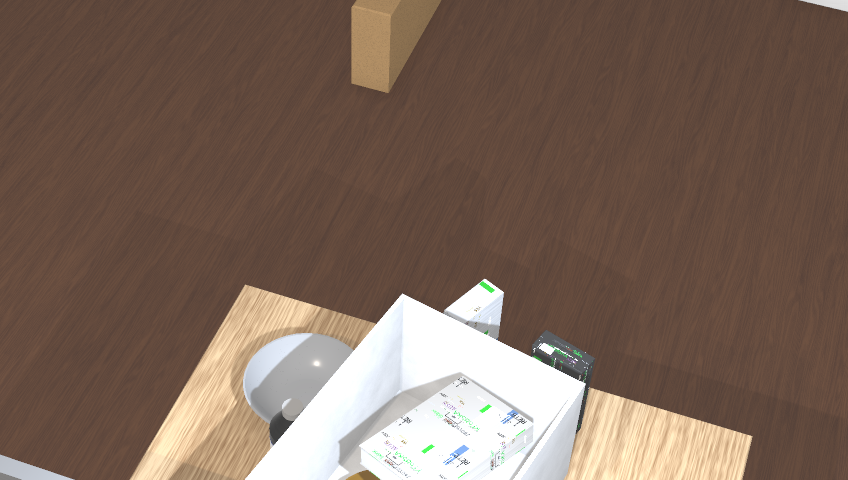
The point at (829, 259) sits 12 feet from the camera.
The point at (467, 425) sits 6 feet from the camera.
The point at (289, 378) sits 7 feet from the camera.
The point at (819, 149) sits 12 feet from the camera.
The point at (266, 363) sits 7 feet from the camera.
